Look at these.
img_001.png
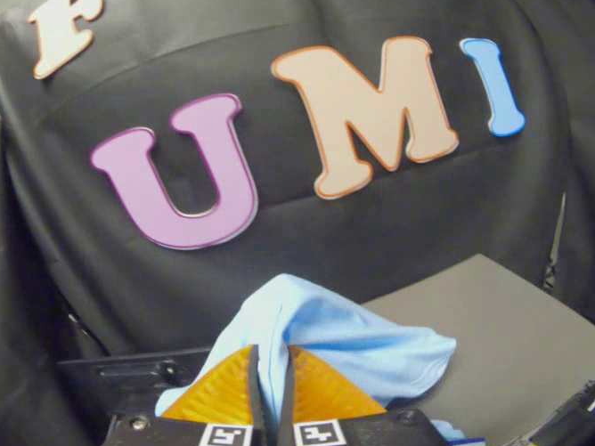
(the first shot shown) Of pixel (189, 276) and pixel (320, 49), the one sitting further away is pixel (189, 276).
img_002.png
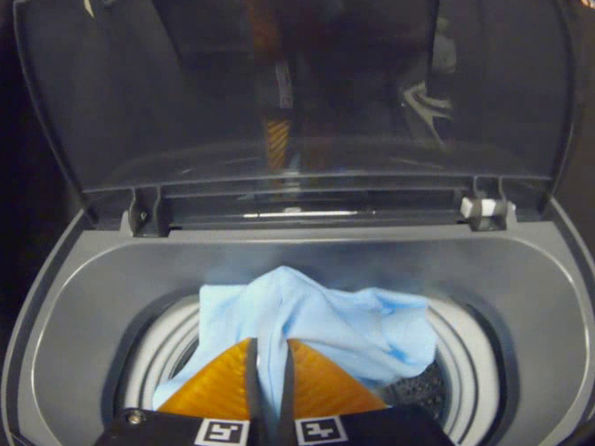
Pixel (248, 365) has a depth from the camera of 10.8 cm.
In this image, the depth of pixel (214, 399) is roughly 8.0 cm.
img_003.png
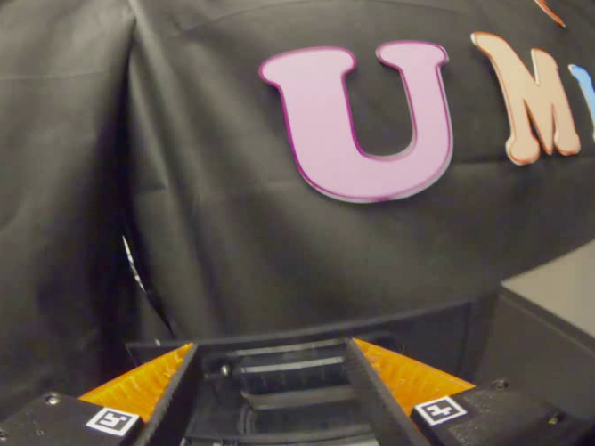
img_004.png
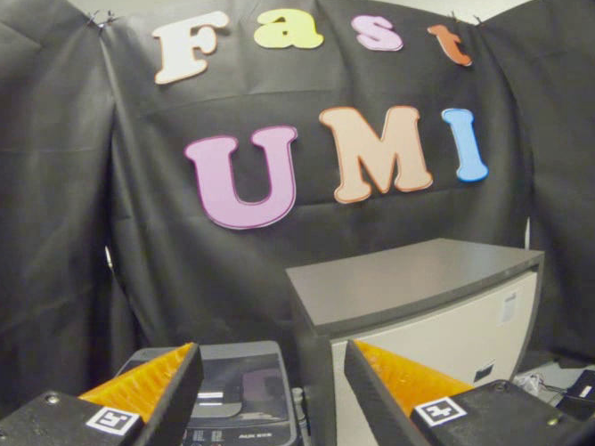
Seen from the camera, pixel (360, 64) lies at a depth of 76.7 cm.
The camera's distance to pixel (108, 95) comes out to 66.1 cm.
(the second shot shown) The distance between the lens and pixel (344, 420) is 6.5 cm.
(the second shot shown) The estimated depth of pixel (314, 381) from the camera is 9.8 cm.
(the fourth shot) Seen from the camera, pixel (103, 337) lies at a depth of 59.0 cm.
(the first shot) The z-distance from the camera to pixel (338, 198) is 42.3 cm.
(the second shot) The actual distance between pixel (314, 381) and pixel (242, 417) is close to 3.6 cm.
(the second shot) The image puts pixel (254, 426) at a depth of 6.4 cm.
